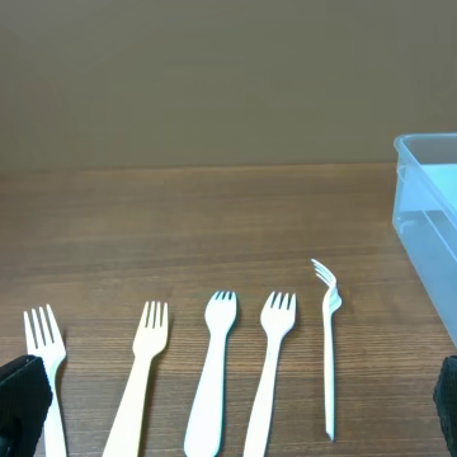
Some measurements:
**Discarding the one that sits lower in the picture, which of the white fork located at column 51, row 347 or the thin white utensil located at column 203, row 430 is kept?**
the white fork

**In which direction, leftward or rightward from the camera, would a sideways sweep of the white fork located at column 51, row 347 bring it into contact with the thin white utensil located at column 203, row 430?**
rightward

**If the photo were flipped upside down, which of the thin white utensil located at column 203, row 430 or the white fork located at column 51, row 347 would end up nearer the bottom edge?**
the white fork

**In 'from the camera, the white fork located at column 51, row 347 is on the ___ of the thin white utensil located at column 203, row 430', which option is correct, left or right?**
left

